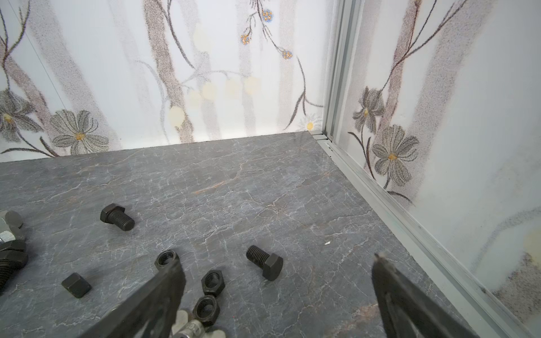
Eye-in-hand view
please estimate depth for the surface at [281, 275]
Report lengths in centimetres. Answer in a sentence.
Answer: From where the picture was taken, the surface at [281, 275] is about 21.0 cm away.
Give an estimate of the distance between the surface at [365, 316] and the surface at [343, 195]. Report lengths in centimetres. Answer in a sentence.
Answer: A string stretched from the surface at [365, 316] to the surface at [343, 195] would measure 16.1 cm.
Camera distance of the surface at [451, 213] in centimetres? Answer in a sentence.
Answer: The distance from the camera to the surface at [451, 213] is 27.5 cm.
